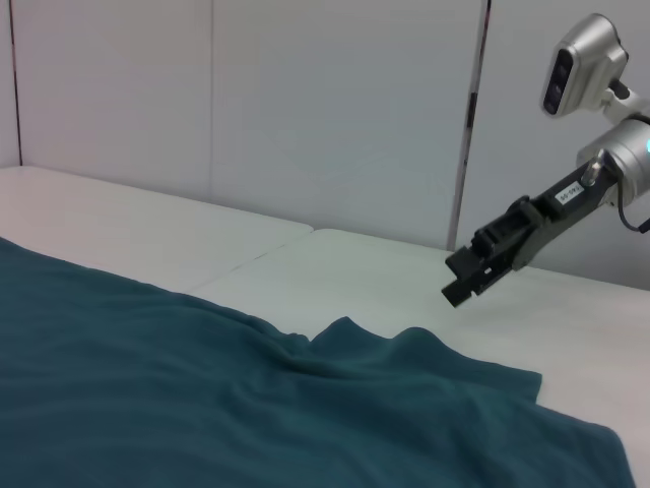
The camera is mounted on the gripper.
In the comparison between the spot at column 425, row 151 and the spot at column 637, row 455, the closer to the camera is the spot at column 637, row 455.
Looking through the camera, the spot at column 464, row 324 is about twenty-three inches away.
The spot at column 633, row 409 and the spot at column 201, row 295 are fifteen inches apart.
